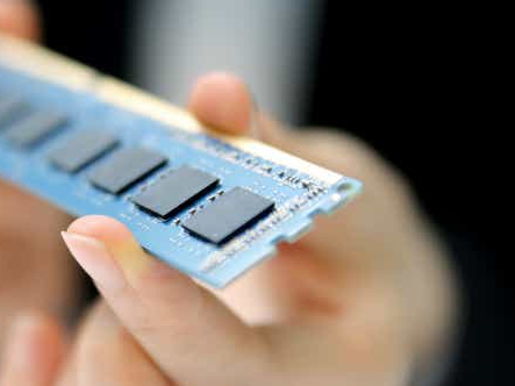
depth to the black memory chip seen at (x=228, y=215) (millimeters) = 208
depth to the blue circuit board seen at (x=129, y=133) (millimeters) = 244
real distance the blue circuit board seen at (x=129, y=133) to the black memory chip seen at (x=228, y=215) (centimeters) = 4
